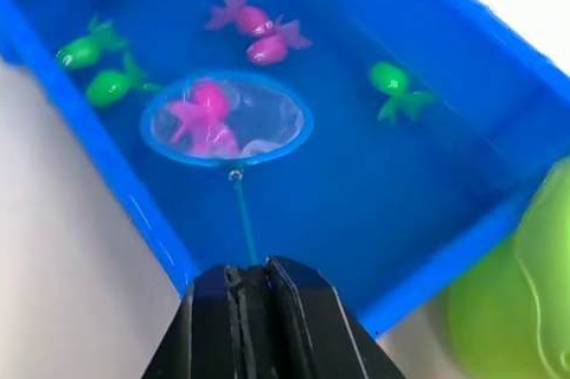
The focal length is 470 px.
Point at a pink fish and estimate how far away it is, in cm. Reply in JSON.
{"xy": [254, 23], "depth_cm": 25.7}
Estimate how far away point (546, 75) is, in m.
0.198
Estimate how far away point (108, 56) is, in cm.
24.7
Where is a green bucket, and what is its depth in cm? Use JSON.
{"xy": [525, 310], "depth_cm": 15.6}
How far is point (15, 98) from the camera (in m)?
0.243
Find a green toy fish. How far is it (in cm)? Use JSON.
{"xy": [83, 52], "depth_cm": 24.3}
